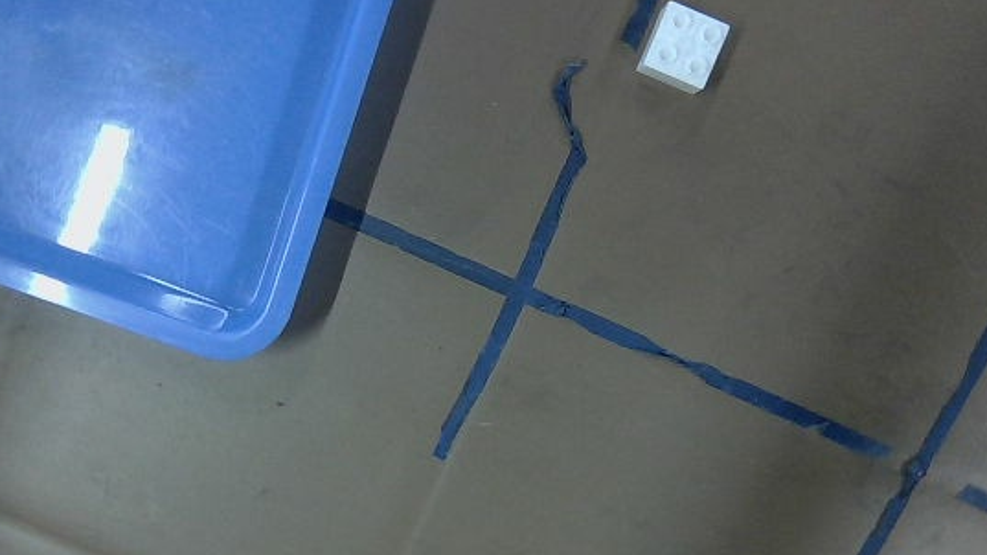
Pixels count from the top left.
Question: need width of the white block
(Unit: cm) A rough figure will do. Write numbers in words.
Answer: Three centimetres.

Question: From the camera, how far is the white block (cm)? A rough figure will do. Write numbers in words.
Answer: Forty-one centimetres.

